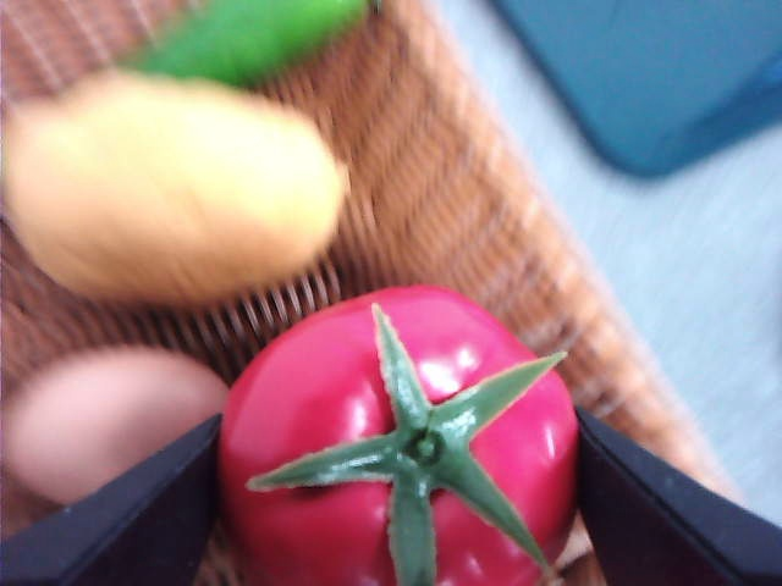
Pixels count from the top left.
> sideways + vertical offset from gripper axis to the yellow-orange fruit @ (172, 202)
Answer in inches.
Move 2.4in left and 1.6in up.
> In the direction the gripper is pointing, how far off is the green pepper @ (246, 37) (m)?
About 0.097m along the axis.
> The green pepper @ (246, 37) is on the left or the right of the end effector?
Left, as far as I can tell.
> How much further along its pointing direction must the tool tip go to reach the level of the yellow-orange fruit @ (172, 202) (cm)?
Something like 4.4cm.
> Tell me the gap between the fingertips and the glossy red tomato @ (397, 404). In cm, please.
1.7cm from the fingertips.
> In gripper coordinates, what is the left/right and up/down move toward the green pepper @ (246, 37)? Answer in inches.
You'd move 2.0in left and 3.4in up.
